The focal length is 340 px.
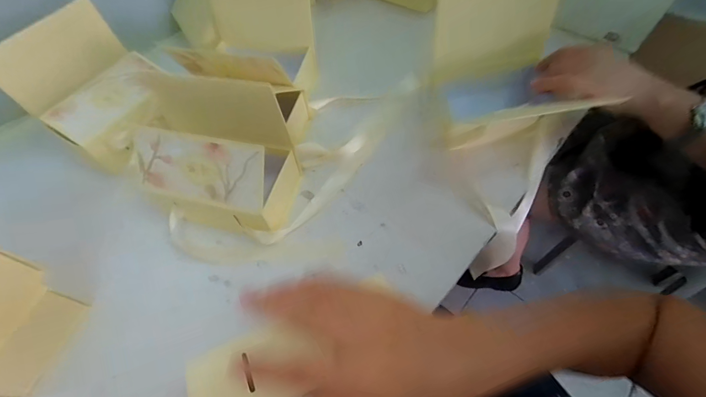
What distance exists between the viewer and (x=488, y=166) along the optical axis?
449 mm

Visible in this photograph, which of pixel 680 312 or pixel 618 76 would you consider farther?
pixel 618 76

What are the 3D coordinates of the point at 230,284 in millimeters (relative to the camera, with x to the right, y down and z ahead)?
(-141, 99, 397)

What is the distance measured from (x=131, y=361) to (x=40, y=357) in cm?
9.6

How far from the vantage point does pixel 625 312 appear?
0.848 ft

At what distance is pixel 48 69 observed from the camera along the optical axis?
0.460 metres

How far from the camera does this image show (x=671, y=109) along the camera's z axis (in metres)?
0.388

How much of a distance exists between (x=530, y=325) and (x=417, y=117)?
0.321 meters

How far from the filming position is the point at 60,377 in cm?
35.1

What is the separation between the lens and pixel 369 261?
40.2cm

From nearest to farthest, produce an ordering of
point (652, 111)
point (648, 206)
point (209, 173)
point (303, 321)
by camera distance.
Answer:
point (303, 321) < point (209, 173) < point (652, 111) < point (648, 206)

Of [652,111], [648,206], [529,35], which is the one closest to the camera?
[652,111]

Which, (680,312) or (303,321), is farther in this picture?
(680,312)

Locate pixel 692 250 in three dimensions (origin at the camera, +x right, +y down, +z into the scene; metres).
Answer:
(0.597, 0.092, 0.605)

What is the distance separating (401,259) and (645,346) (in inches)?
8.61

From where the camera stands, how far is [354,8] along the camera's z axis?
704 millimetres

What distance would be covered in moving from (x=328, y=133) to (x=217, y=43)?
26.0 centimetres

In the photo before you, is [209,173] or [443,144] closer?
[209,173]

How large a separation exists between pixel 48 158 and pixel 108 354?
13.23 inches

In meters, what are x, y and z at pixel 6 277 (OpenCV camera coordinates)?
(-0.321, 0.073, 0.319)

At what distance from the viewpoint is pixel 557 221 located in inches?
28.16

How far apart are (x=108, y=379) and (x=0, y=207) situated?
0.989 feet

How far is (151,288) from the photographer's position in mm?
402
